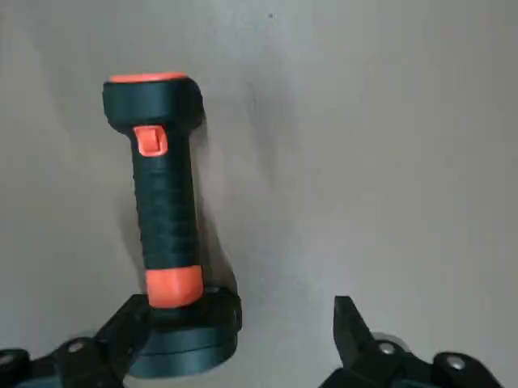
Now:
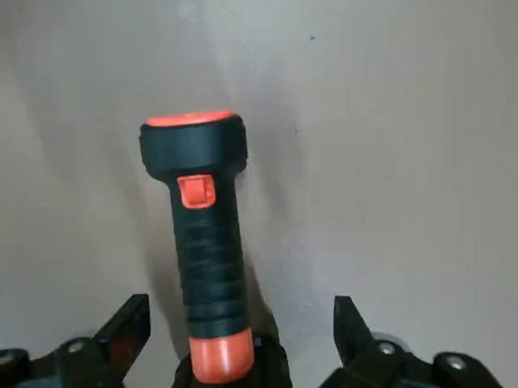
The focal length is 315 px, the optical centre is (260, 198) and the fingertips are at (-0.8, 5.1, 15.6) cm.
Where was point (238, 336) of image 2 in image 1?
[186, 269]
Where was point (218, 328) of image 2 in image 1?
[168, 261]
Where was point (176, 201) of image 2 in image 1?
[135, 150]
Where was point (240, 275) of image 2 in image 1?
[190, 217]
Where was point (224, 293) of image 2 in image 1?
[174, 230]
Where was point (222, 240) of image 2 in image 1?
[174, 185]
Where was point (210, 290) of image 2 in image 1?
[161, 227]
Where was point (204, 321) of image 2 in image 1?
[156, 254]
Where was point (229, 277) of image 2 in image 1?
[179, 218]
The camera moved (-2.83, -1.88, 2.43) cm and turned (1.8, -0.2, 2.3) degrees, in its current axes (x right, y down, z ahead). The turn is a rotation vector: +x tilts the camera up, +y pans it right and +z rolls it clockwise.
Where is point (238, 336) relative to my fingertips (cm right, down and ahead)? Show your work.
Same point in image 1: (186, 269)
Lens distortion: small
Corrected for the turn = (186, 269) rotated by (-1.8, 0.2, -2.3) degrees = (190, 282)
Parallax in y = 282 - 336 = -54 px
Pixels from centre = 282 - 198 = 84 px
Depth = (focal length × move down - pixels from centre × move ahead) / parallax = (315 × (-1.88) - 84 × 2.43) / (-54) = (-592.2 - 204.12) / (-54) = -796.32 / (-54) = 14.7 cm
Right of the camera = (x - centre x) × depth / focal length = (238 - 260) × 14.7 / 315 = -1.0 cm
Down from the camera = (y - centre y) × depth / focal length = (336 - 198) × 14.7 / 315 = 6.4 cm
From the fingertips = (right, down, depth) - fingertips = (-1.0, 6.4, 14.7) - (-0.8, 5.1, 15.6) = (-0.2, 1.3, -0.9) cm
Is that point where the fingertips would close? maybe
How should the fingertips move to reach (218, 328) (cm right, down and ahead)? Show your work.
Same point in image 1: (168, 261)
Lens distortion: small
Corrected for the turn = (168, 261) rotated by (-1.8, 0.2, -2.3) degrees = (171, 275)
Parallax in y = 275 - 328 = -53 px
Pixels from centre = 275 - 198 = 77 px
Depth = (focal length × move down - pixels from centre × move ahead) / parallax = (315 × (-1.88) - 77 × 2.43) / (-53) = (-592.2 - 187.11) / (-53) = -779.31 / (-53) = 14.7 cm
Right of the camera = (x - centre x) × depth / focal length = (218 - 260) × 14.7 / 315 = -2.0 cm
Down from the camera = (y - centre y) × depth / focal length = (328 - 198) × 14.7 / 315 = 6.1 cm
From the fingertips = (right, down, depth) - fingertips = (-2.0, 6.1, 14.7) - (-0.8, 5.1, 15.6) = (-1.2, 1.0, -0.9) cm
Is that point where the fingertips would close? yes
